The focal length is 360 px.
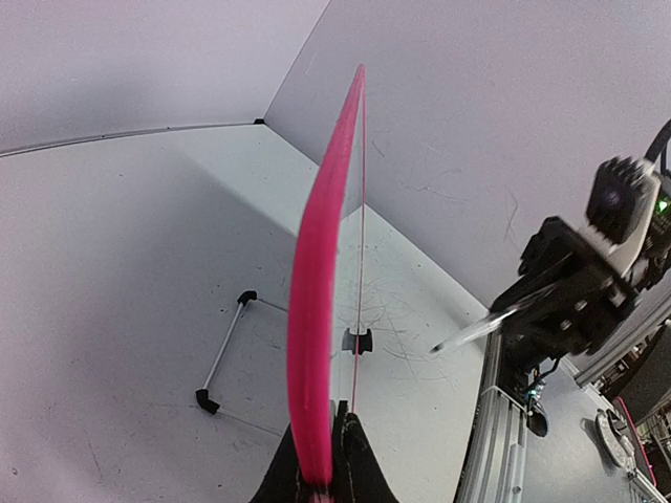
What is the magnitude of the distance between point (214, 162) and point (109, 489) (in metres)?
0.524

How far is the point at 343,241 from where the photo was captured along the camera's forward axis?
62.6 cm

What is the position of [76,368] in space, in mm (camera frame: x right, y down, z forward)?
(-211, 104, 238)

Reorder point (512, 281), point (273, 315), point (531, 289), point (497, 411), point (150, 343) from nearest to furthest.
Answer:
1. point (531, 289)
2. point (150, 343)
3. point (273, 315)
4. point (497, 411)
5. point (512, 281)

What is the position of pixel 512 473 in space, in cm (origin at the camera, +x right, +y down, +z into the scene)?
(25.2, 30.9, 37.2)

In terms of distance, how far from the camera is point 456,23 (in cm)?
62.1

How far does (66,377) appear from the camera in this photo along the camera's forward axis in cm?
22.7

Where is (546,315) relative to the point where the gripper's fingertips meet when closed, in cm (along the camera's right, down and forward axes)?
(15.1, -0.3, 11.7)

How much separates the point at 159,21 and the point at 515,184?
73.0 centimetres

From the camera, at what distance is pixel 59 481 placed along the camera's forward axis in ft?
0.544

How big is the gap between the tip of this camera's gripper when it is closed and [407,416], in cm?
35.0

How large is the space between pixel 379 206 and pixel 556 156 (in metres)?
0.415

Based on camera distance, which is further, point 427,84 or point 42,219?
point 427,84

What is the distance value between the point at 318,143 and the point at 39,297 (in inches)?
27.97

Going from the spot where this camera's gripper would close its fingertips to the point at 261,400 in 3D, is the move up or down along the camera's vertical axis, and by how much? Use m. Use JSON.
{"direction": "down", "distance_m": 0.098}

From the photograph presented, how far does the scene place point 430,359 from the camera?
497mm

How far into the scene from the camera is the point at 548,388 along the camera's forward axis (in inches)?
23.85

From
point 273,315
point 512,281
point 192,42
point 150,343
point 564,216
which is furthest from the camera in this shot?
point 512,281

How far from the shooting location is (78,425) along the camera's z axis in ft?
0.675

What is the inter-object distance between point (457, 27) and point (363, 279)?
0.560m

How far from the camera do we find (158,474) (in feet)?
0.707

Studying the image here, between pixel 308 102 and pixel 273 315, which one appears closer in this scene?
pixel 273 315

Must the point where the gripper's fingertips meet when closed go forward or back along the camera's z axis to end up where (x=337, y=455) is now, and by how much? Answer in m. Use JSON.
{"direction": "back", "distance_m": 0.023}

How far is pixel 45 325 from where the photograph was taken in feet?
0.803

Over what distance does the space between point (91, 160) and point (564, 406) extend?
3.183ft

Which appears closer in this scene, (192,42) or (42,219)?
(42,219)

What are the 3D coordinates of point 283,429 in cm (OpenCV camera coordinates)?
(-4.1, 17.4, 30.6)
